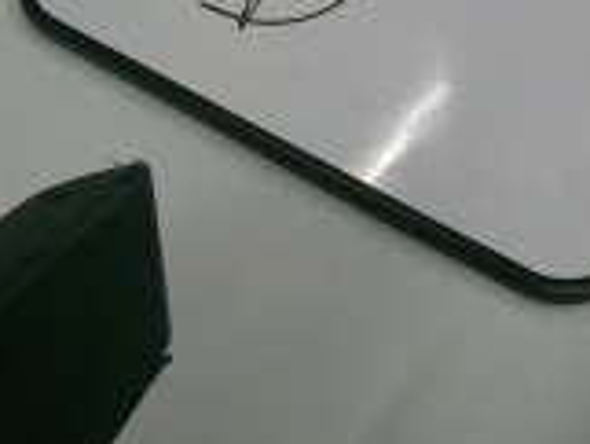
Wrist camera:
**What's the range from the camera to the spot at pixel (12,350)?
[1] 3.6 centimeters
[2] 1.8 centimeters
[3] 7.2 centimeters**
[3]

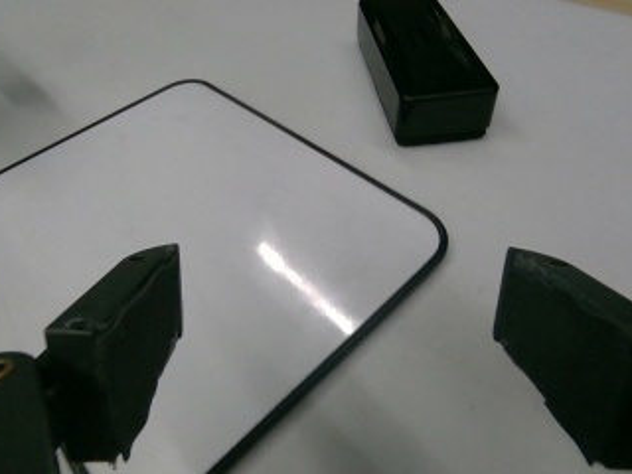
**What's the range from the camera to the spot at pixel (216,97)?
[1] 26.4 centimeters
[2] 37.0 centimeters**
[1]

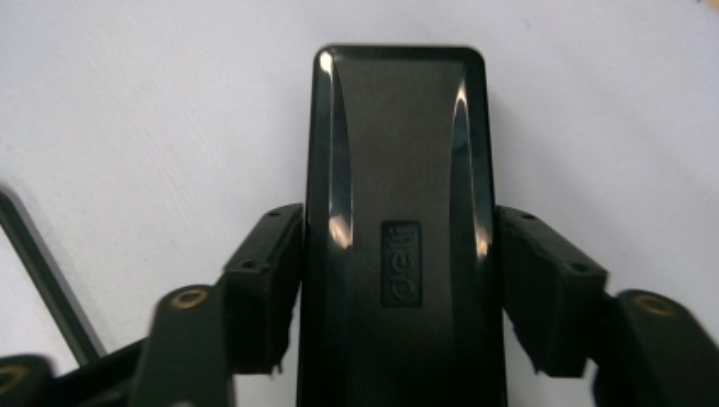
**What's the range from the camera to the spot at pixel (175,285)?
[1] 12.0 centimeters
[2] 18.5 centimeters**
[1]

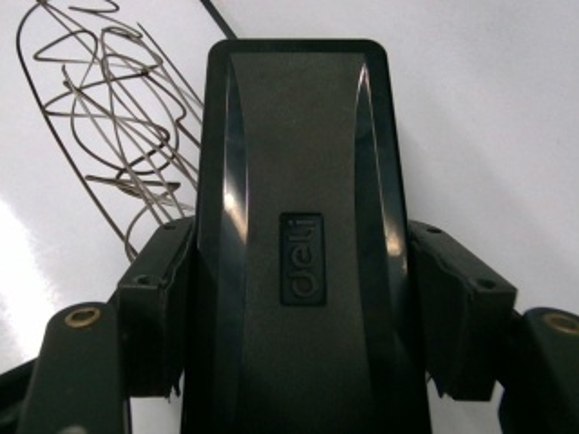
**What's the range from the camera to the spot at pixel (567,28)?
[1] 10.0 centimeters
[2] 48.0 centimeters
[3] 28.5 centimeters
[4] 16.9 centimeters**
[4]

